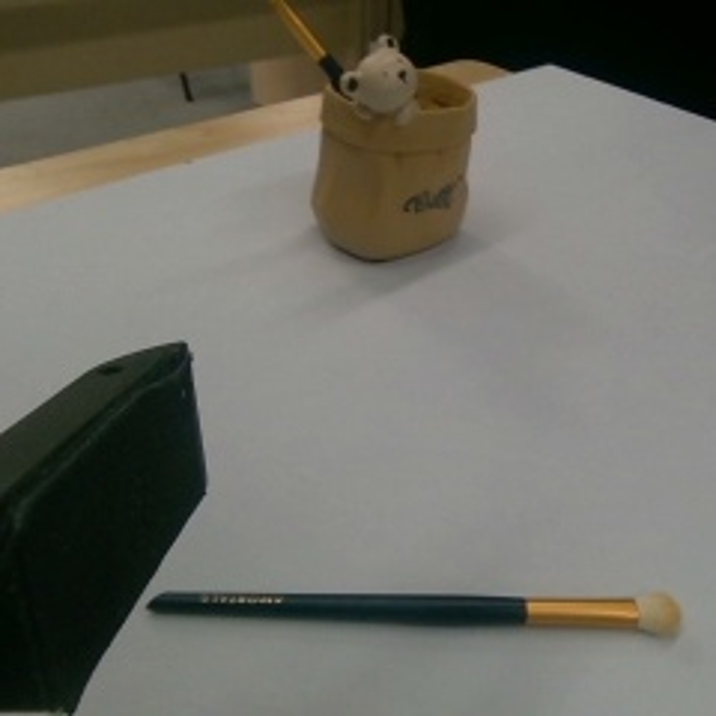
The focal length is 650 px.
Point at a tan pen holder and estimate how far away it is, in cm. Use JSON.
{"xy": [389, 186], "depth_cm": 31.4}
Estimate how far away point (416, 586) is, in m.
0.203
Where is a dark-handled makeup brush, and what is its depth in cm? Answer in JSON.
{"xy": [648, 613], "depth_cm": 19.5}
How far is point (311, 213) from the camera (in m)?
0.374
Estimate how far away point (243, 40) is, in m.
1.621
